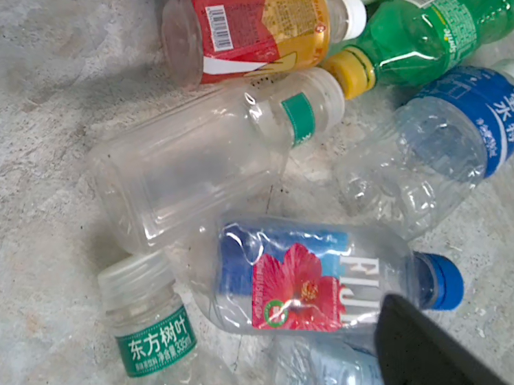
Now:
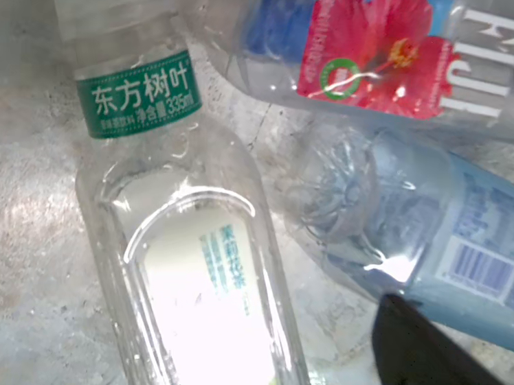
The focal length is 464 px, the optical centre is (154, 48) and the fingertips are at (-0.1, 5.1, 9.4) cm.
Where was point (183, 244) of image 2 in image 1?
out of view
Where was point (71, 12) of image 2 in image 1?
[110, 293]
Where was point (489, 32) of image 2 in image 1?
[358, 268]
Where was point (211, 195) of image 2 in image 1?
out of view
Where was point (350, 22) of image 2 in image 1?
[274, 276]
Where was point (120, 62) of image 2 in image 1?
[143, 322]
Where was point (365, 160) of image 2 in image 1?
[309, 365]
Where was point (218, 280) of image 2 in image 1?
out of view
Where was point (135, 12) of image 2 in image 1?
[149, 287]
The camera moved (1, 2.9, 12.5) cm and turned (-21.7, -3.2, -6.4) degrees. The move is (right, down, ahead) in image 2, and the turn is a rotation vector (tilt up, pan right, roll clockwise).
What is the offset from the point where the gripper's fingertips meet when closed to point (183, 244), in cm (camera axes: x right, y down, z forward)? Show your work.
In image 1: out of view, so can't triangulate
Estimated depth ≈ 13.2 cm
Right of the camera ≈ 0.8 cm
Down from the camera ≈ 5.2 cm
Offset = (right, down, depth) − fingertips = (0.8, 5.2, 13.2) − (-0.1, 5.1, 9.4) = (0.9, 0.1, 3.8) cm
Is that point where the fingertips would close? no
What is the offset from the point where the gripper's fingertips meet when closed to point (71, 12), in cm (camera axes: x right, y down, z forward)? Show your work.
In image 1: (110, 293)
Lens distortion: small, but non-square pixels can throw off triangulation
Estimated depth ≈ 14.3 cm
Right of the camera = (x − centre x) × depth / focal length = (71 − 154) × 14.3 / 464 = -2.6 cm
Down from the camera = (y − centre y) × depth / focal length = (12 − 48) × 14.3 / 464 = -1.1 cm
Offset = (right, down, depth) − fingertips = (-2.6, -1.1, 14.3) − (-0.1, 5.1, 9.4) = (-2.5, -6.2, 4.9) cm
Is that point where the fingertips would close? no
